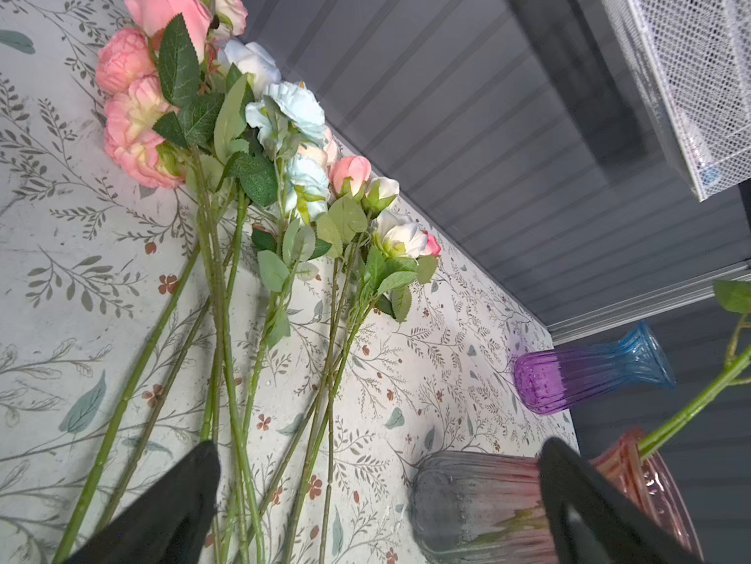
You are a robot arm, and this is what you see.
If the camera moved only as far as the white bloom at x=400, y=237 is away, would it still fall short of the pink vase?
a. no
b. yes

a

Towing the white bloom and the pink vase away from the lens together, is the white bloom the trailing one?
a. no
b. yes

a

